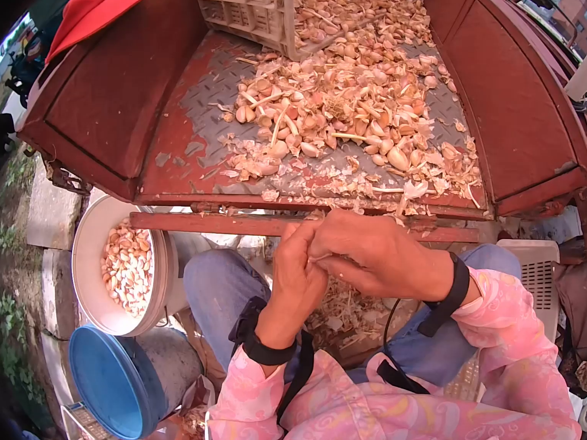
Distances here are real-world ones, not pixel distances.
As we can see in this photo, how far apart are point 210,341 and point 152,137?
1.169 feet

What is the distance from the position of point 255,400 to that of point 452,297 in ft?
0.809

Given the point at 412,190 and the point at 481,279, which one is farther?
the point at 412,190

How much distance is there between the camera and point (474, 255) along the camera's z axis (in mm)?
288

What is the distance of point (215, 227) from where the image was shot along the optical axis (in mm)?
312

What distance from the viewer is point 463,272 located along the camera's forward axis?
0.179m

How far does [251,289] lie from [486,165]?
466mm

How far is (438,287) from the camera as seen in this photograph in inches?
6.95

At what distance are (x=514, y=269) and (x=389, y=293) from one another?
0.768 ft

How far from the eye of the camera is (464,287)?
0.175 metres

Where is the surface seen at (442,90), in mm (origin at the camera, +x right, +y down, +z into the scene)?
(320, -292, 385)

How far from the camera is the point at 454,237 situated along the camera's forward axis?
0.331 m

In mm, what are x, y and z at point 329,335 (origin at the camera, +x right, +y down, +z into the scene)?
(99, 334, 619)

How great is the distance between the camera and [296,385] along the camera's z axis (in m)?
0.319

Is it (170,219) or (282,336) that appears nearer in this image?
(282,336)

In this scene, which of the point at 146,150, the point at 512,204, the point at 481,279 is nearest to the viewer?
the point at 481,279

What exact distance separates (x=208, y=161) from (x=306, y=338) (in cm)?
35.3

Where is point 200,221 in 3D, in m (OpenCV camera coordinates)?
(-0.129, 0.001, 0.312)

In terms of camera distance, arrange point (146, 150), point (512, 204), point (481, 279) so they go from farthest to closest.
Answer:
point (146, 150), point (512, 204), point (481, 279)

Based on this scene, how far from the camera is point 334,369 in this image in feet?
1.109

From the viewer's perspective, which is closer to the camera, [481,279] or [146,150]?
[481,279]

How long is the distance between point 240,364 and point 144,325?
27.7 cm

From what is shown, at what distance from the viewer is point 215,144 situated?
0.349 m
